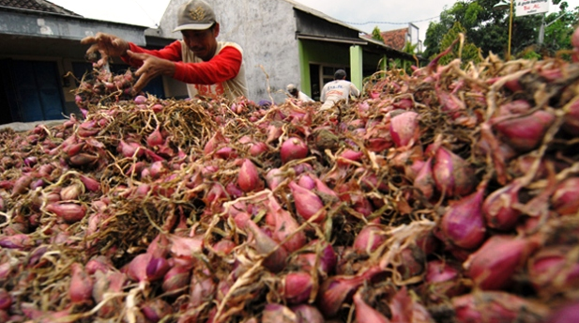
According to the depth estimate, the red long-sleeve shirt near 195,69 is 1.6m from the camera.
